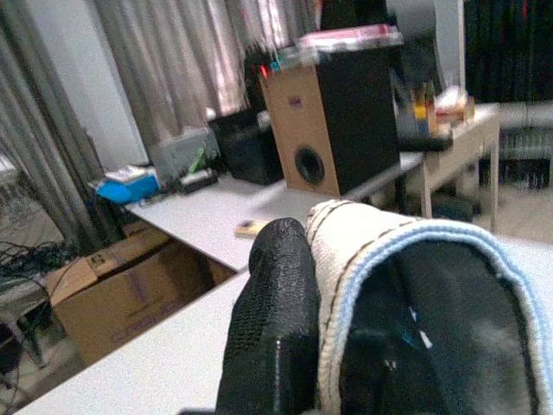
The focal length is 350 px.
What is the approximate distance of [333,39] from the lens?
0.87 m

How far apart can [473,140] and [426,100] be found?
0.795 feet

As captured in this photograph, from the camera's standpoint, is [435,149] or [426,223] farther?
[435,149]

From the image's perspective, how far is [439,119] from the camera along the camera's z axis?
4.242 feet

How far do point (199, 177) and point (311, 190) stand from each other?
1.597 feet

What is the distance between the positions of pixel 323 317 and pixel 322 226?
0.03m

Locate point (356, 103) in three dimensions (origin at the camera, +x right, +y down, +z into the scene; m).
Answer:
(0.207, -0.266, 0.890)

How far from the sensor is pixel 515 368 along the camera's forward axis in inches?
2.48

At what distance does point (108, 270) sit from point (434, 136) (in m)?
1.19

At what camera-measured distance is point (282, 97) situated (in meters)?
0.94

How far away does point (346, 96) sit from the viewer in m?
0.87

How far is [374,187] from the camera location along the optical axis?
940 mm

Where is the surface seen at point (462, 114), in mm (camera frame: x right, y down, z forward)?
(674, -332, 1237)

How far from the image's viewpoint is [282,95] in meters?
0.93

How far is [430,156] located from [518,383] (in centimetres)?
114.3

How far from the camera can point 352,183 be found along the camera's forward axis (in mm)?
925

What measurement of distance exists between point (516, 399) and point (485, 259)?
0.084ft

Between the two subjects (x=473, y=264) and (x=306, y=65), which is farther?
(x=306, y=65)

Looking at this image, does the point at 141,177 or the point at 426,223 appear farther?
the point at 141,177

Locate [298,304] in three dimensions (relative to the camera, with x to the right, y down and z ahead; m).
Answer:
(0.004, 0.017, 0.060)

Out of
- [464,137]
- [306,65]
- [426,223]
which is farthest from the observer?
[464,137]

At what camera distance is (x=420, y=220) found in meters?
0.06

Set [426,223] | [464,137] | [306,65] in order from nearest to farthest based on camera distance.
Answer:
1. [426,223]
2. [306,65]
3. [464,137]
